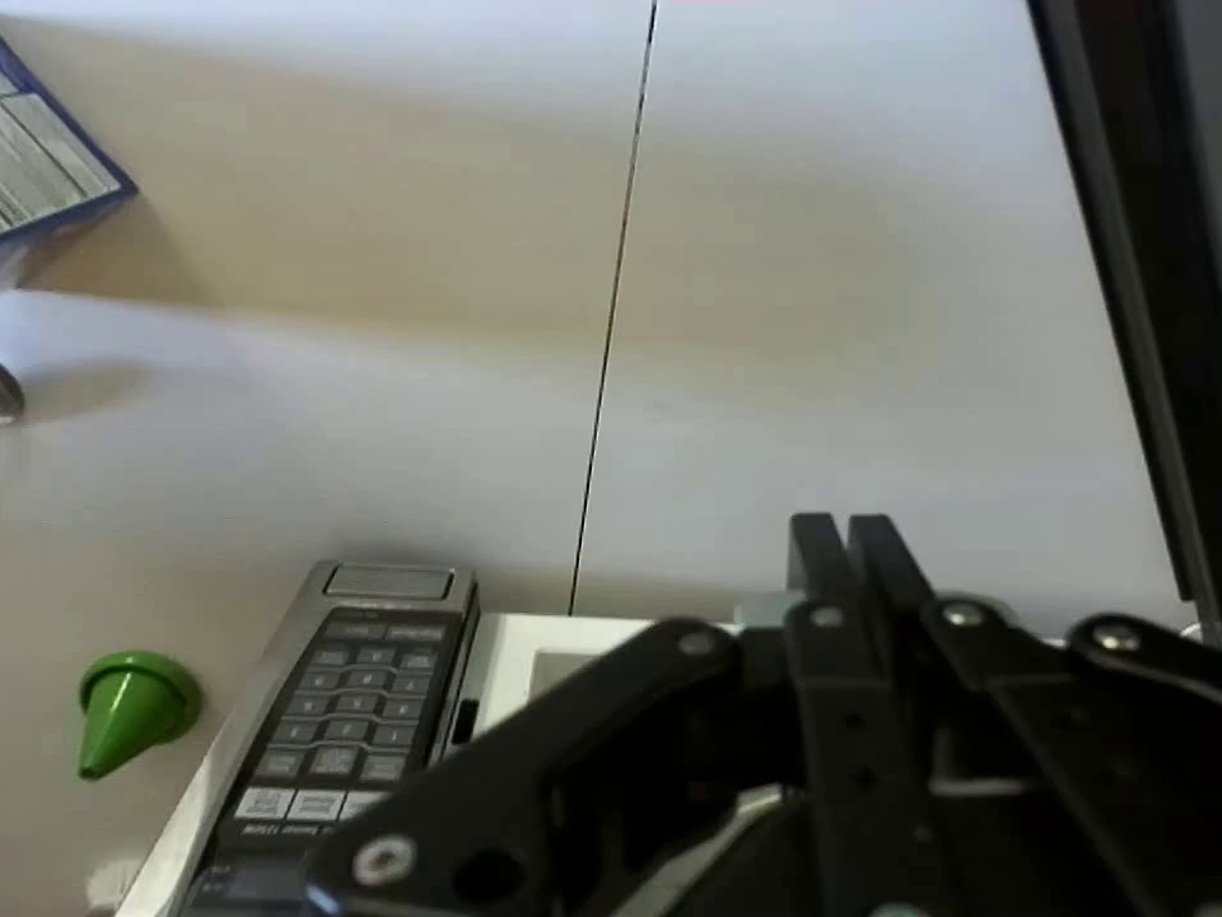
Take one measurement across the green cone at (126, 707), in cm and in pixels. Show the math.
Actual size ≈ 6.4 cm
Edge pixels: (100, 658), (149, 749)
Apparent size = sqrt((149 - 100)^2 + (749 - 658)^2) = 103 px
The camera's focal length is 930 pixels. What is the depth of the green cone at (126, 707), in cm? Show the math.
Distance from the camera = focal length * actual size / apparent size = 930 * 6.4 / 103 = 57.8 cm
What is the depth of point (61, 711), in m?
0.597
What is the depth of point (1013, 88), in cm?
44.7
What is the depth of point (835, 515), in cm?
55.2
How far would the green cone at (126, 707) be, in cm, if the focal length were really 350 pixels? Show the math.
Distance from the camera = focal length * actual size / apparent size = 350 * 6.4 / 103 = 21.7 cm
